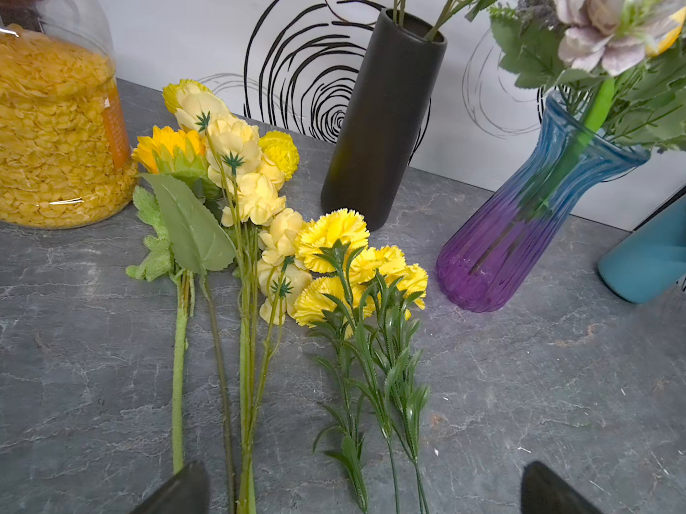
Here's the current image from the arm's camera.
- Were both items moved onto the same ray from the camera without changing their distances, which would be the occluded one, the jar at pixel (x=13, y=88) or the vase at pixel (x=489, y=257)?
- the vase
- With pixel rows counted downward from the top edge, which has the smaller row number, the jar at pixel (x=13, y=88) or the vase at pixel (x=489, y=257)?
- the jar
- If the camera image were flipped horizontally, on which side of the vase at pixel (x=489, y=257) would the jar at pixel (x=13, y=88) appear, left or right?
- right
- In pixel coordinates where y counts downward from the top row, which of the jar at pixel (x=13, y=88) or the vase at pixel (x=489, y=257) has the smaller y value?
- the jar
- Seen from the reverse side of a transparent slide of this photo, which side of the vase at pixel (x=489, y=257) is the jar at pixel (x=13, y=88) on: left or right?
- right
